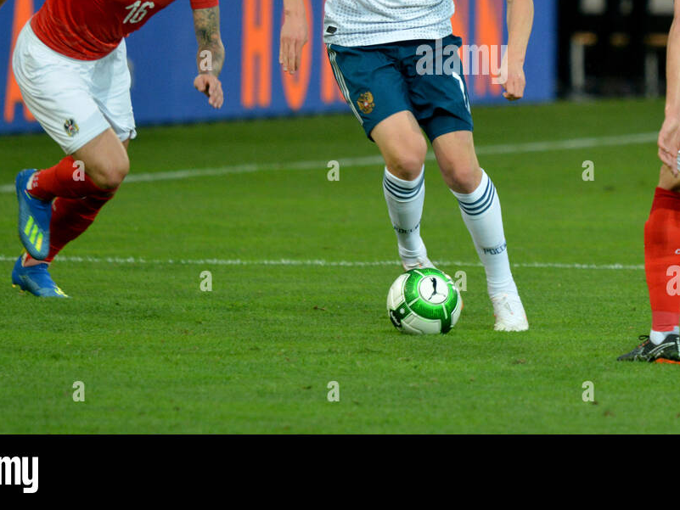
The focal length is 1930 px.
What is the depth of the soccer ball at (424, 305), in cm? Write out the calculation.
Endpoints: (386, 300), (462, 300)
True size ≈ 29.5 cm
Apparent size = 462 − 386 = 76 px
Depth = focal length × true size ÷ apparent size = 1930 × 29.5 ÷ 76 = 749.1 cm
